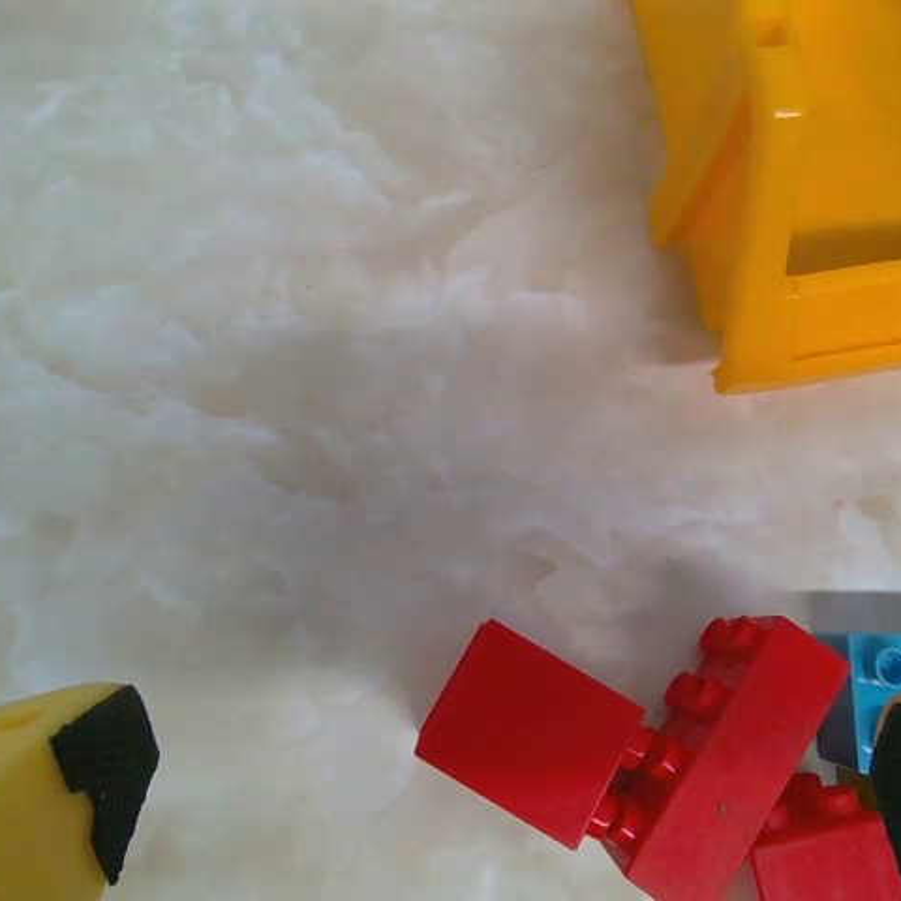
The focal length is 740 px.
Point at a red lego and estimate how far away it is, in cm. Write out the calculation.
Pixel: (522, 727)
Edge pixels: (447, 683), (611, 780)
Span in the image = sqrt((611 - 447)^2 + (780 - 683)^2) = 191 px
Actual span: about 3.9 cm
Distance from the camera = focal length * actual span / span in the image = 740 * 3.9 / 191 = 15.1 cm
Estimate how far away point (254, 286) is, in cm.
20.4
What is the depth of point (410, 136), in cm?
21.8
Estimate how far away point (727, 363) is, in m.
0.177
